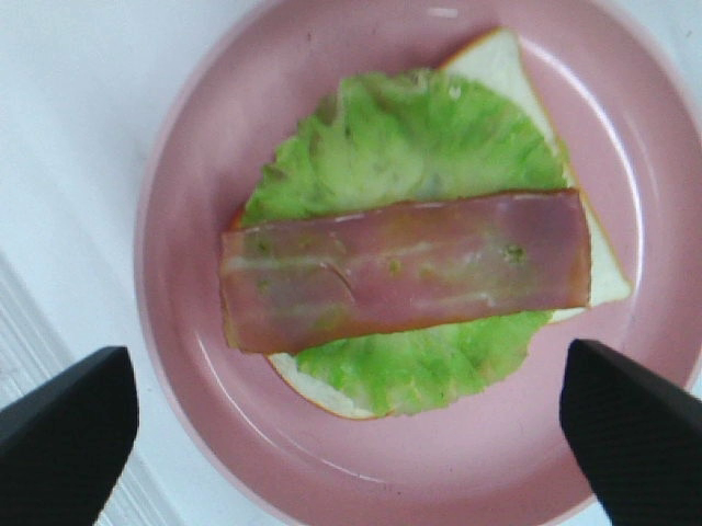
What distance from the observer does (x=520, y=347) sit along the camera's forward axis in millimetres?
199

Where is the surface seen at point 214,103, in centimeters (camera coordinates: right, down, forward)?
(-4.6, -4.7, 18.6)

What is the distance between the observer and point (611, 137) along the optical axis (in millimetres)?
209

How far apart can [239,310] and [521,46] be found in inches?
5.43

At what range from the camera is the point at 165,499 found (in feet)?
0.740

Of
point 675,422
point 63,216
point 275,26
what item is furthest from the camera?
point 63,216

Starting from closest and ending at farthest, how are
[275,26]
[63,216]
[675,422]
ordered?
[675,422], [275,26], [63,216]

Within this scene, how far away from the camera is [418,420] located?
22.6 cm

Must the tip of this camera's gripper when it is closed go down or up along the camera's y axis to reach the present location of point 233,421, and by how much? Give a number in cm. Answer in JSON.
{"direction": "down", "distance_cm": 3.7}

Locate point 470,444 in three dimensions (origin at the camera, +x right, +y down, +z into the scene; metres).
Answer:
(0.050, 0.086, 0.227)

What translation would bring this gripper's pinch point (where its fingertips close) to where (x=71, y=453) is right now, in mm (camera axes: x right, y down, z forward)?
(-48, 5, -26)

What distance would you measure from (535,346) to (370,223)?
9.7 centimetres

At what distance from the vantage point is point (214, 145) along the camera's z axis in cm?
19.5

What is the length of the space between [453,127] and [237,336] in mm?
103

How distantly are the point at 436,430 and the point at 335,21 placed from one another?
16.5cm

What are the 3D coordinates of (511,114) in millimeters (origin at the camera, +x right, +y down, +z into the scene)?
(55, -43, 185)

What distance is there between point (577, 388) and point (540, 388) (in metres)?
0.121

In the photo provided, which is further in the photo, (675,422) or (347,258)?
(347,258)

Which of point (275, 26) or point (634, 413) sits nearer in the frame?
point (634, 413)

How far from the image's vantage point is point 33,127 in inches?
7.91

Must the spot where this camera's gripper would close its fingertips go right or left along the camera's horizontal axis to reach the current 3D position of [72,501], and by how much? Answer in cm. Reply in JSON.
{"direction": "left", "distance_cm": 4.8}

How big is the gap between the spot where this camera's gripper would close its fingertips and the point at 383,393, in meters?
0.083

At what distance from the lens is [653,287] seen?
21.8 cm

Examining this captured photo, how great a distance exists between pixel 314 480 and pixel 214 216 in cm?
11.0

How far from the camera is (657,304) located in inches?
8.56

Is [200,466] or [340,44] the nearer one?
[340,44]

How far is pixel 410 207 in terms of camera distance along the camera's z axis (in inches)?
7.21
